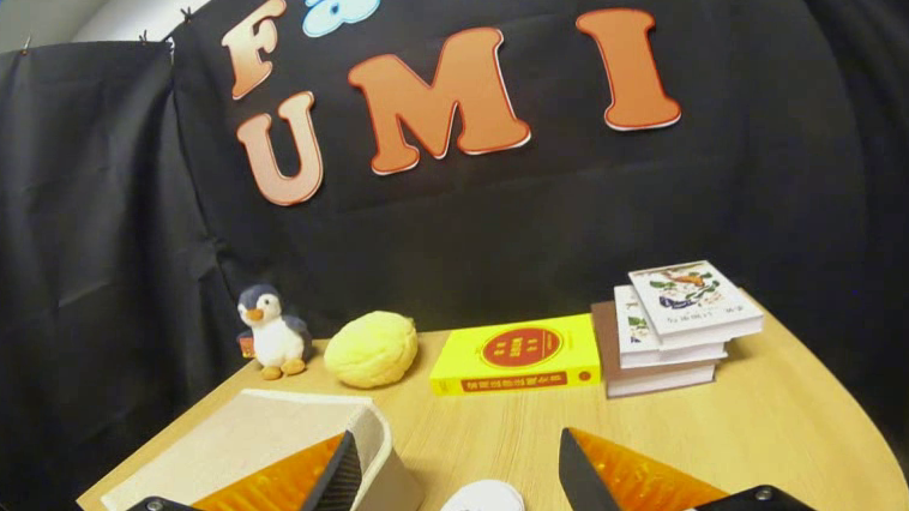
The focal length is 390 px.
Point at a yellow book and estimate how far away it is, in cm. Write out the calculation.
Location: (518, 354)
Edge pixels: (433, 365), (596, 347)
Span in pixels = sqrt((596 - 433)**2 + (365 - 347)**2) = 164 px
Actual span ~ 25.6 cm
Depth = focal length * actual span / span in pixels = 390 * 25.6 / 164 = 60.9 cm
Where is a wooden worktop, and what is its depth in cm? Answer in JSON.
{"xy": [754, 418], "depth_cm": 33.6}
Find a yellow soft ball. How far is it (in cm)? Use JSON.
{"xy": [372, 349], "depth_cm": 62.2}
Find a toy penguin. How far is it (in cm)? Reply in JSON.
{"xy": [272, 331], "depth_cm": 74.7}
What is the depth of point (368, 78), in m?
0.772
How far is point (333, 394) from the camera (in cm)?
65.4
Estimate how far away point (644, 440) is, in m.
0.376
